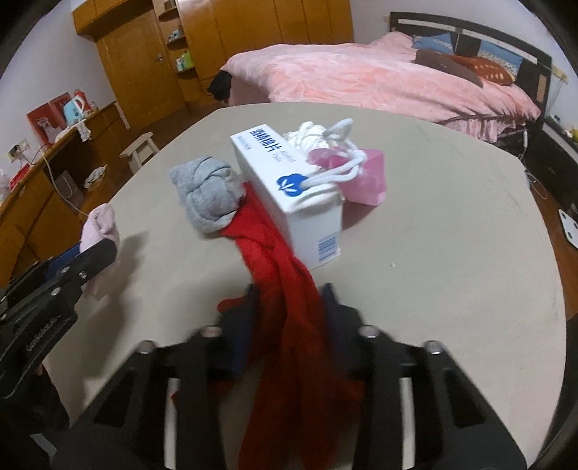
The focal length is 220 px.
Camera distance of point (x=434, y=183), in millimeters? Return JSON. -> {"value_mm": 167}
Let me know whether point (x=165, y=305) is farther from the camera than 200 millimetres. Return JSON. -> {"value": false}
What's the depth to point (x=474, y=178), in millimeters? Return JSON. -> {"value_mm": 165}
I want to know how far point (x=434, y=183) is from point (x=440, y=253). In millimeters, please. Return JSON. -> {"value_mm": 78}
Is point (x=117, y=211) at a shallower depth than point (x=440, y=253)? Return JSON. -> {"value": false}
